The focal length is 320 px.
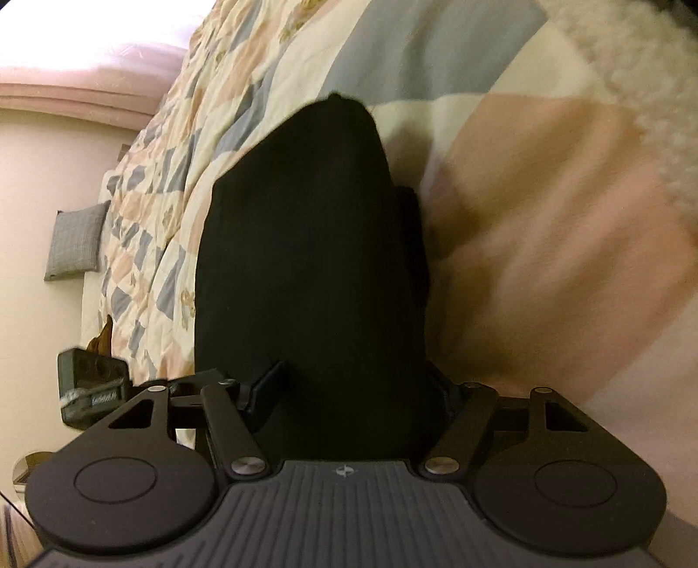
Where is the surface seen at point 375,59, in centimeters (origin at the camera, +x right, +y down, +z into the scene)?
(1.7, -13.5, 15.2)

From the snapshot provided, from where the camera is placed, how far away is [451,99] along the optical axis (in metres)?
0.122

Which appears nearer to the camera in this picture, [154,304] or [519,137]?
[519,137]

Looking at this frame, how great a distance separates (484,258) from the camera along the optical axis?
0.115m

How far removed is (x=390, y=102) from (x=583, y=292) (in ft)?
0.417

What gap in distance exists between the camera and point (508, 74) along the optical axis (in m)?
0.103

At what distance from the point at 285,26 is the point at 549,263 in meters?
0.374

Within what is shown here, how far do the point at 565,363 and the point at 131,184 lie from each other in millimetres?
1445

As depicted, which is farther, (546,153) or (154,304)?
(154,304)

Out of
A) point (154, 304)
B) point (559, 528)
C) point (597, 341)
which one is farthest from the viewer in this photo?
point (154, 304)

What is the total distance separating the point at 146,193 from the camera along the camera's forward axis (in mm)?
927

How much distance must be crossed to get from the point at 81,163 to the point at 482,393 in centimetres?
246.6

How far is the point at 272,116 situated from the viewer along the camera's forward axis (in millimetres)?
262

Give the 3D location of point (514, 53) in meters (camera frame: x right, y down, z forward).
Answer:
(0.073, -0.105, 0.099)

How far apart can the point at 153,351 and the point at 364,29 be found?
0.594m

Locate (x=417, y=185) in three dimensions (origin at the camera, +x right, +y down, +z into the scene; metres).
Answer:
(0.031, -0.049, 0.138)

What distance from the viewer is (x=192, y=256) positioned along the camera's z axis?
345 millimetres

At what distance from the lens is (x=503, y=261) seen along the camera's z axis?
0.355 feet

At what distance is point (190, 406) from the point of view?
0.081 metres

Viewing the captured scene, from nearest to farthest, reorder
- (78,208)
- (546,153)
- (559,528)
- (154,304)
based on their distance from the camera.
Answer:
(559,528)
(546,153)
(154,304)
(78,208)

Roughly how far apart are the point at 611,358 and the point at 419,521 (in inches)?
2.92

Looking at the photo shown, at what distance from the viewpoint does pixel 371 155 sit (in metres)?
0.106
